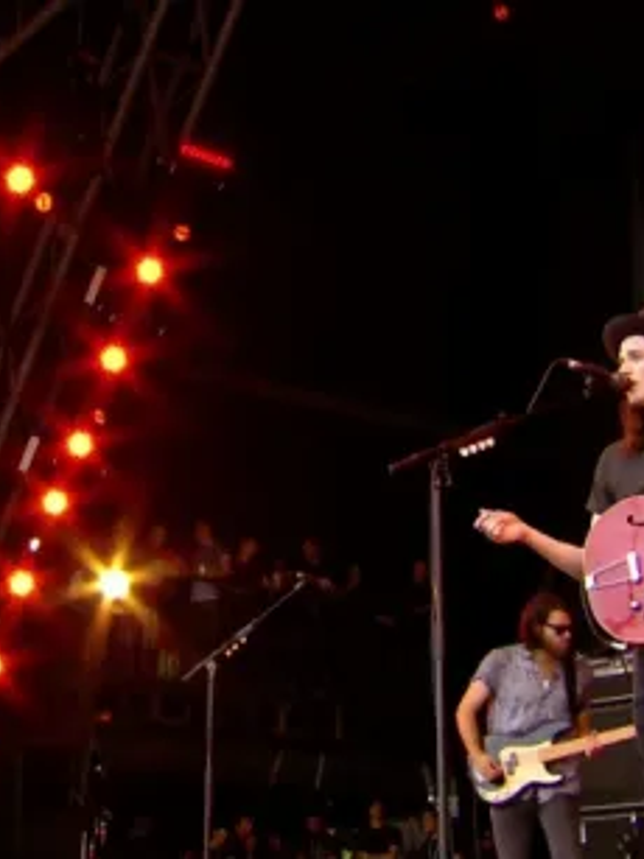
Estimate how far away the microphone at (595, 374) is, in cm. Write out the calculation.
Opposite edges: (563, 361), (629, 384)
True size across the view ≈ 20.4 cm
Size in pixels = √((629 - 563)² + (384 - 361)²) = 70 px
Focal length ≈ 1530 px
Distance from the camera = focal length × true size / size in pixels = 1530 × 20.4 / 70 = 445.9 cm
